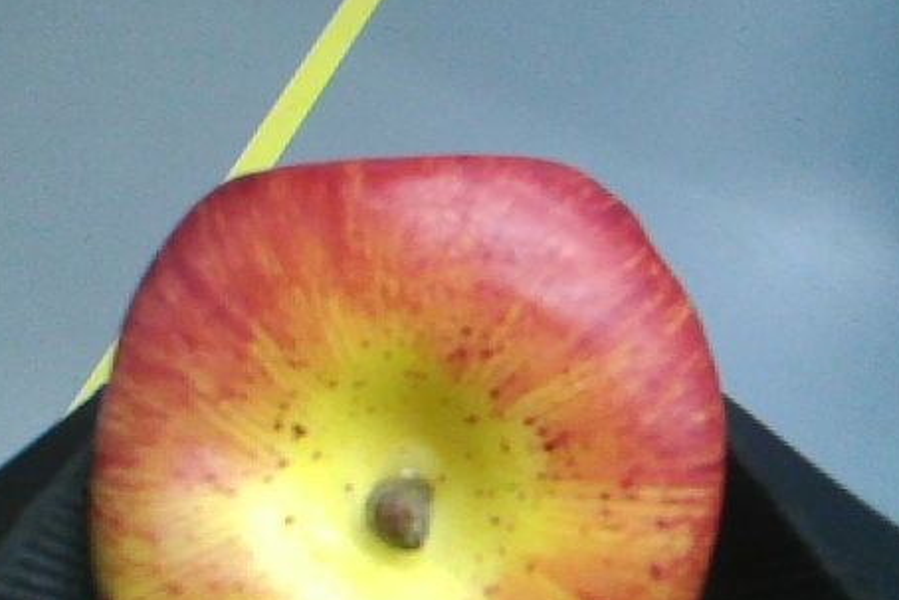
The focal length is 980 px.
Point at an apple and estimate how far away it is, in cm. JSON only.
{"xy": [408, 478], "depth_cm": 10.0}
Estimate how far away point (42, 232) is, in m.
1.423
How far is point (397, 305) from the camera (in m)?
0.108
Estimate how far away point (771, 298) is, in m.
1.245
